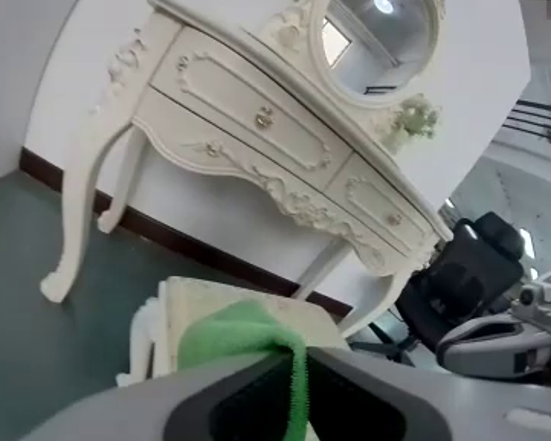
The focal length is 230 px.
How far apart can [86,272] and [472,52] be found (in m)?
1.841

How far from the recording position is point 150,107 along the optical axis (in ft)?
1.195

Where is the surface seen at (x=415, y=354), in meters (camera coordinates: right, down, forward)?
(1.034, 1.000, 1.364)

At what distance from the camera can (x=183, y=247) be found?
991mm

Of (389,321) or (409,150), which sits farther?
(389,321)

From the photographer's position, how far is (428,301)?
121.2 cm

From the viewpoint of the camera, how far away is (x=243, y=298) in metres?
0.353

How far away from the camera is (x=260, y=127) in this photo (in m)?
0.412

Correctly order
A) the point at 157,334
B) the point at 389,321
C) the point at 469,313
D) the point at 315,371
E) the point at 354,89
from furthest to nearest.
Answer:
the point at 389,321 > the point at 469,313 > the point at 354,89 > the point at 157,334 > the point at 315,371

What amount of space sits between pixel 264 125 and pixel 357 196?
0.275m

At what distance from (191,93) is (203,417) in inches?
16.57

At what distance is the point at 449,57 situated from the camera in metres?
0.741

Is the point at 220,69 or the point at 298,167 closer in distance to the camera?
the point at 220,69

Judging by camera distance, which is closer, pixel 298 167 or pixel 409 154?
pixel 298 167

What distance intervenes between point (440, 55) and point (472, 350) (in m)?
1.160

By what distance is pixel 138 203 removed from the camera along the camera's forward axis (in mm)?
877

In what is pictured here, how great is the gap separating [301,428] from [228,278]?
102.6cm

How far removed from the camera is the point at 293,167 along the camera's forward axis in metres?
0.473

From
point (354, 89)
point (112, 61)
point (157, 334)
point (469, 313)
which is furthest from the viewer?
point (469, 313)

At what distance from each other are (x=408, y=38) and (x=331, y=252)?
1.016 meters

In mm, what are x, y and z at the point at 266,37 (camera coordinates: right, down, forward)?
(-40, -598, 646)

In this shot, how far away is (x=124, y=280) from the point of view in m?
0.730

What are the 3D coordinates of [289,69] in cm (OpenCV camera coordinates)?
(2.0, -26.4, 36.3)
